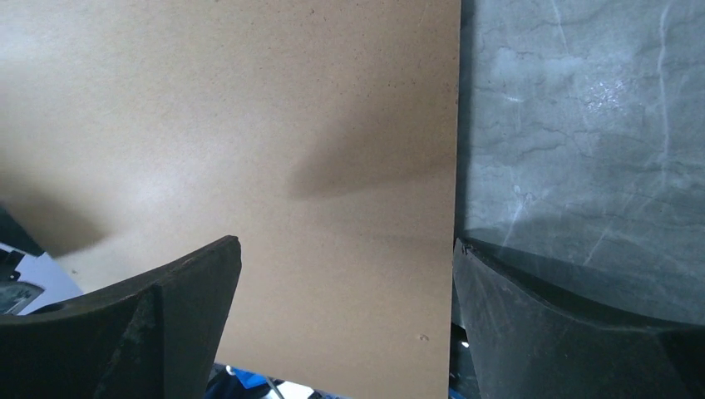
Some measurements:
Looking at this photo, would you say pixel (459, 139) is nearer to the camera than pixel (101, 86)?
yes

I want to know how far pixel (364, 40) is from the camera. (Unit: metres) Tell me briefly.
About 0.109m from the camera.

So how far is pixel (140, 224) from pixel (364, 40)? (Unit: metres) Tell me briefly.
Just about 0.182m.

